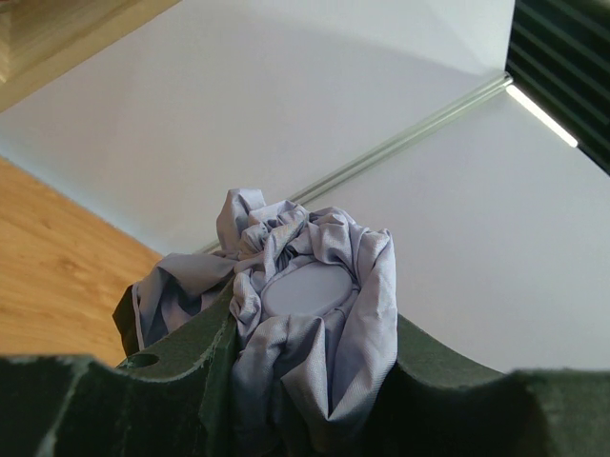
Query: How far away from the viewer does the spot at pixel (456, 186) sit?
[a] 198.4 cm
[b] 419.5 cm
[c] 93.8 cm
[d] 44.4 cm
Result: c
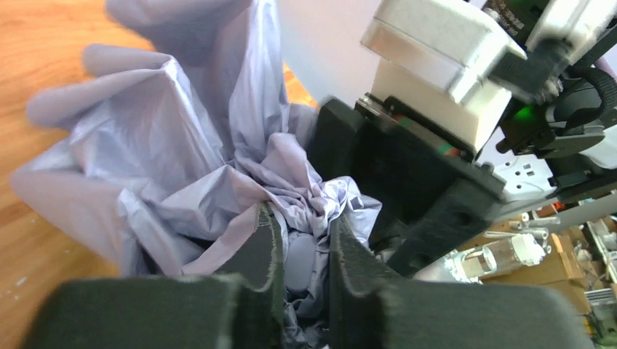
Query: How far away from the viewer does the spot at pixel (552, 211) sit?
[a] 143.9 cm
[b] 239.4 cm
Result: b
